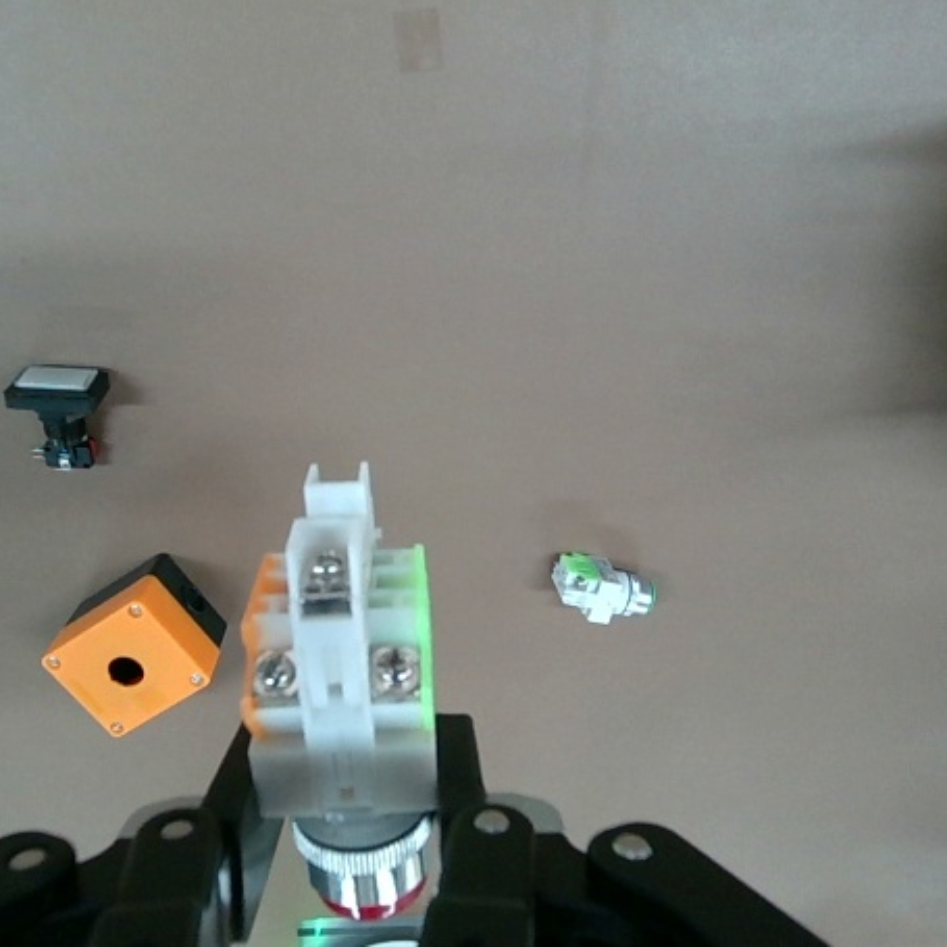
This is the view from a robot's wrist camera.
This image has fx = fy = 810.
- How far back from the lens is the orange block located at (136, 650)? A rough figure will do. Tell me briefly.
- Looks like 0.48 m.
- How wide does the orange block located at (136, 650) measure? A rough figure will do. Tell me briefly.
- Around 0.09 m across.
